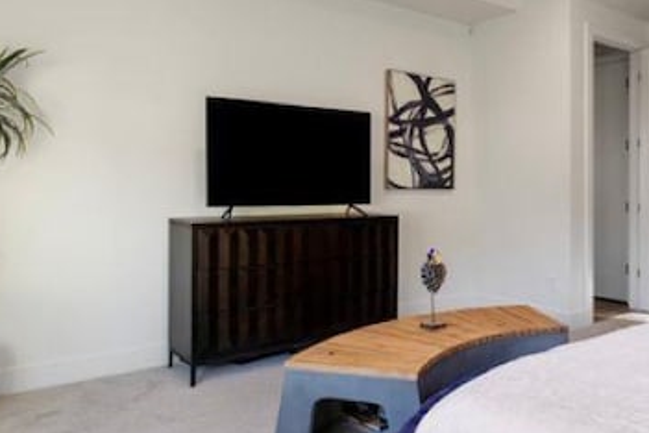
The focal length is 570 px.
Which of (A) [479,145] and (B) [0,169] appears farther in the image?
(A) [479,145]

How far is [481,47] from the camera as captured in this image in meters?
5.02

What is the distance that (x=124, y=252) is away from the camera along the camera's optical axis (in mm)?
3711

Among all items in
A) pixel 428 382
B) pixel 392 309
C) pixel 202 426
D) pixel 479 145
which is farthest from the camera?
pixel 479 145

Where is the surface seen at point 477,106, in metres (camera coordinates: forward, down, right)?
(5.08, -1.01, 1.41)

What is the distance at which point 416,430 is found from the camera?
4.38ft

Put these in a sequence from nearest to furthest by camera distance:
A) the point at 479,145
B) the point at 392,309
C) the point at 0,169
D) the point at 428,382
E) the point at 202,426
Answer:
the point at 428,382, the point at 202,426, the point at 0,169, the point at 392,309, the point at 479,145

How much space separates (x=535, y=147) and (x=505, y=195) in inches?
20.4

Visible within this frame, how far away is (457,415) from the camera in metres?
1.25

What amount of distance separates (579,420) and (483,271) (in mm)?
4135

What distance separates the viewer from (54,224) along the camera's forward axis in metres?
3.52

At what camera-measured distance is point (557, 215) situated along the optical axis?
14.3ft

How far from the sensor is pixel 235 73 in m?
4.03

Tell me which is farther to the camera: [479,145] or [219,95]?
[479,145]

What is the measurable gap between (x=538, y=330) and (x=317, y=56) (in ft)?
8.74

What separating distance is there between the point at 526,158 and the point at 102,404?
136 inches

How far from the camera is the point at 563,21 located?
425 cm

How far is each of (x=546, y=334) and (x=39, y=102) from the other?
2967 millimetres

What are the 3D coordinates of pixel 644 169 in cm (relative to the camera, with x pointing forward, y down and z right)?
(463, -42, 281)

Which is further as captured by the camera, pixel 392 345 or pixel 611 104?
pixel 611 104

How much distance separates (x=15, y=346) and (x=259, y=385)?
4.26 ft

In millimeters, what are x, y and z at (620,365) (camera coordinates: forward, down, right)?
(1391, 391, 773)

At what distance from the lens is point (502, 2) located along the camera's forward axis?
14.8ft
